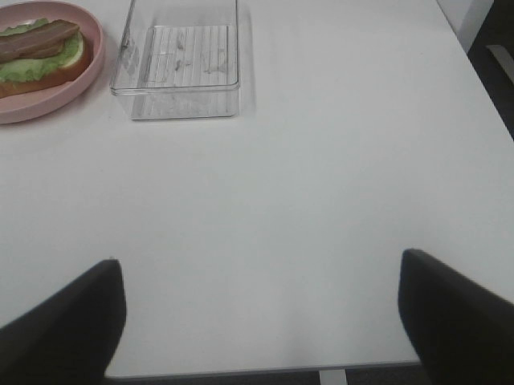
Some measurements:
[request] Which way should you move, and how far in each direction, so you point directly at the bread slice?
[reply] left 210 millimetres, then up 19 millimetres
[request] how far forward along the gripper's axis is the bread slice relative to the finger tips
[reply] 385 millimetres
